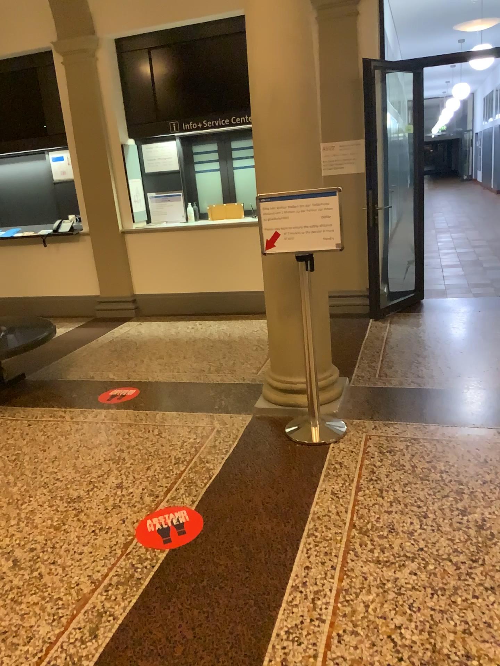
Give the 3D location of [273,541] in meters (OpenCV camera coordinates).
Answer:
(0.10, 0.89, 2.28)

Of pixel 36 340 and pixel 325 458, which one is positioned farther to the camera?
pixel 36 340

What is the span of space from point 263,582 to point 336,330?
3128mm

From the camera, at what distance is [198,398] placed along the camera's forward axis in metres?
3.85

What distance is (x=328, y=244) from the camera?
9.35ft

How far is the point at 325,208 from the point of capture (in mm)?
2807

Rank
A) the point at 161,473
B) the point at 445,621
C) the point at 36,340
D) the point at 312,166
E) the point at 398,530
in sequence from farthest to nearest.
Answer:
the point at 36,340, the point at 312,166, the point at 161,473, the point at 398,530, the point at 445,621

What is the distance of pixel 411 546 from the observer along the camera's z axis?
2.17m

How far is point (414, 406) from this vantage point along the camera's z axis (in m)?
3.40

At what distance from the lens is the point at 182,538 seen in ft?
7.65

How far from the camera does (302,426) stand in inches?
125

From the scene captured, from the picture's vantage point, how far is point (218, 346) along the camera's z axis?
4883 mm

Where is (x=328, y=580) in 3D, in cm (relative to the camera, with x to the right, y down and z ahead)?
(29, 94, 204)

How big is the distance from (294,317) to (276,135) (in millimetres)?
1043

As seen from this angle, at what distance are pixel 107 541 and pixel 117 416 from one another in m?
1.36

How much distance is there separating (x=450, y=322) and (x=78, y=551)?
3.75m

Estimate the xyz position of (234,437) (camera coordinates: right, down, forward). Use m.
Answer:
(-0.08, 0.65, 3.23)

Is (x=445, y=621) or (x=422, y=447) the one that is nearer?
(x=445, y=621)

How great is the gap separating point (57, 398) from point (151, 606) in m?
2.40

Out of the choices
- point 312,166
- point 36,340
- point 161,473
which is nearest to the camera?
point 161,473

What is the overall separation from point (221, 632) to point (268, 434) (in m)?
1.43

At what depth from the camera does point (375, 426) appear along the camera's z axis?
3176mm
